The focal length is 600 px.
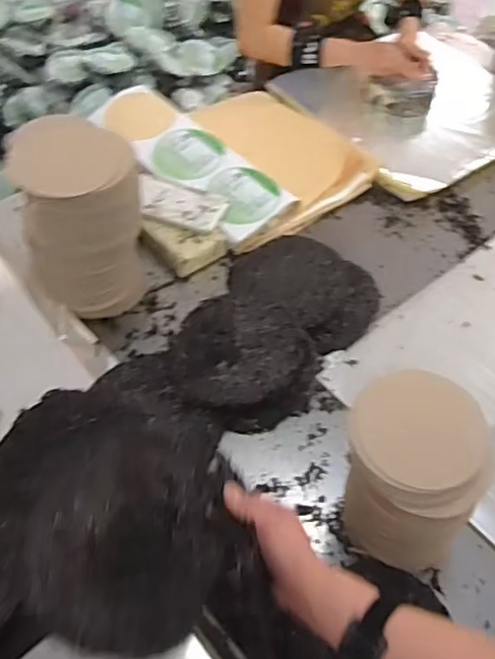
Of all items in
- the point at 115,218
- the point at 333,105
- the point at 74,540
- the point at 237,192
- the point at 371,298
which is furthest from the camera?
the point at 333,105

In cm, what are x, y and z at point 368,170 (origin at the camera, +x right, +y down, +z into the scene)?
(23.8, -31.5, 114.0)

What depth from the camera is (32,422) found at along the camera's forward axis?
33.58 inches

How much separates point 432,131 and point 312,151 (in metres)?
0.305

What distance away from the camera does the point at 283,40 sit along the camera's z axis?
4.095 ft

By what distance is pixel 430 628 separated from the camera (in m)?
0.467

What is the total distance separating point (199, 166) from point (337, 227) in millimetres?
285

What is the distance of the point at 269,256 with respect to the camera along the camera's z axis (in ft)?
3.392

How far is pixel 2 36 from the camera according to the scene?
88.93 inches

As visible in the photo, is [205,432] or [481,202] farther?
[481,202]

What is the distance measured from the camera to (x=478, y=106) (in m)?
1.452

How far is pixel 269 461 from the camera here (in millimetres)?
849

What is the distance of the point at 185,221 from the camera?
1.037 m

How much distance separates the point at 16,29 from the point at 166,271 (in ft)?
5.668

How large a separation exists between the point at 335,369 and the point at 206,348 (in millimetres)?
202

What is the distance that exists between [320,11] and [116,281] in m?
0.794

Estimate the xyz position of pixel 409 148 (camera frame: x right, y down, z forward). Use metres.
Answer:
(0.354, -0.398, 1.261)

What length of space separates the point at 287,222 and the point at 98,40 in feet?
4.365

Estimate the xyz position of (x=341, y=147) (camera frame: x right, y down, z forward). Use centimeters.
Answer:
(19.5, -38.1, 121.5)

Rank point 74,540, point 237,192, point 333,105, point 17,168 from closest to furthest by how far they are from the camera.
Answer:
point 74,540, point 17,168, point 237,192, point 333,105

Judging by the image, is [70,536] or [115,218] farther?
[115,218]

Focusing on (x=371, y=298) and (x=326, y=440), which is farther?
(x=371, y=298)

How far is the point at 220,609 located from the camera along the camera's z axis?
2.280 ft
